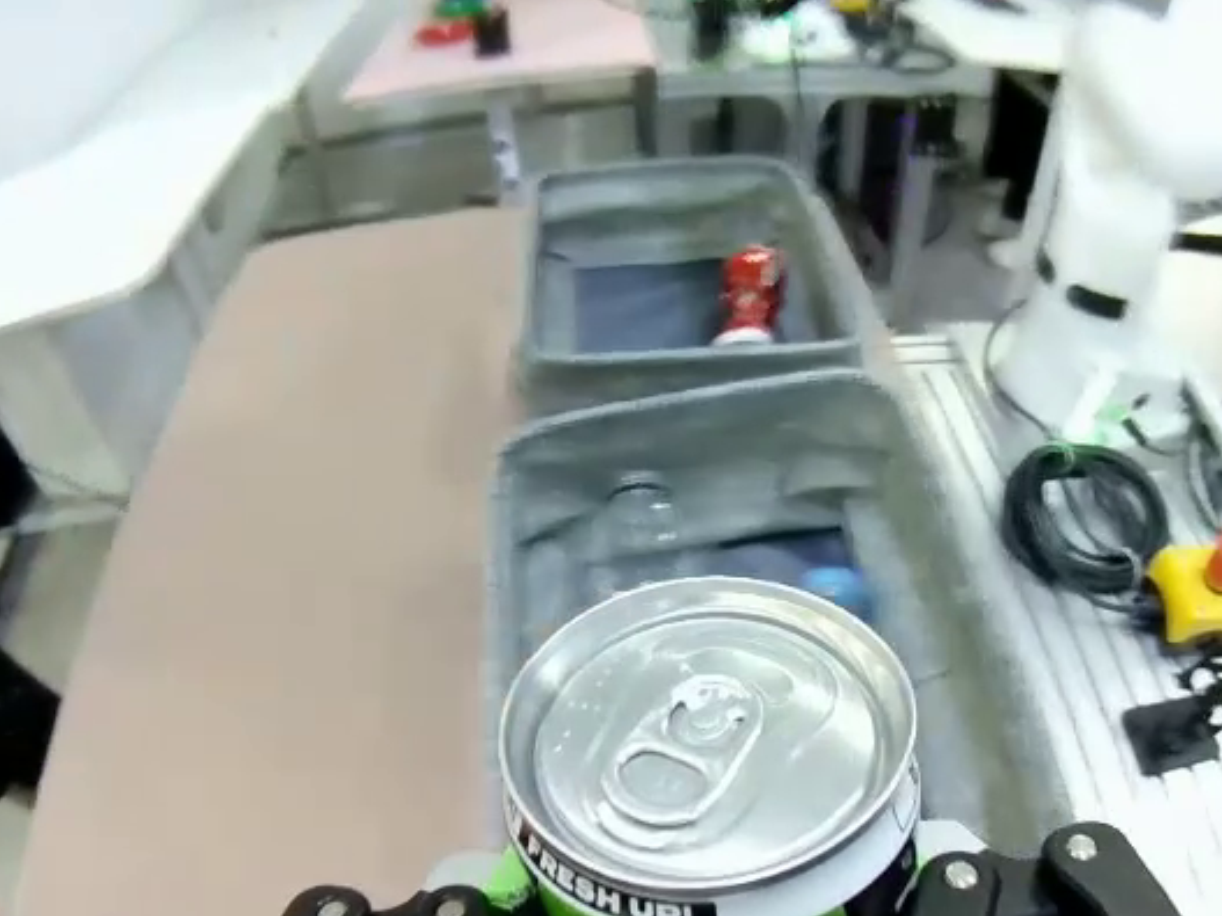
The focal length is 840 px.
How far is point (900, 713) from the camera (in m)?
0.110
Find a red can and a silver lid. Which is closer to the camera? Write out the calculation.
Red can: at (754, 272), depth ≈ 59.7 cm
Silver lid: at (708, 729), depth ≈ 11.2 cm
Compare the depths: 11.2 < 59.7
Closer to the camera: silver lid
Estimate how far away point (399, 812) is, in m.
0.404
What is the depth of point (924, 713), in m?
0.400
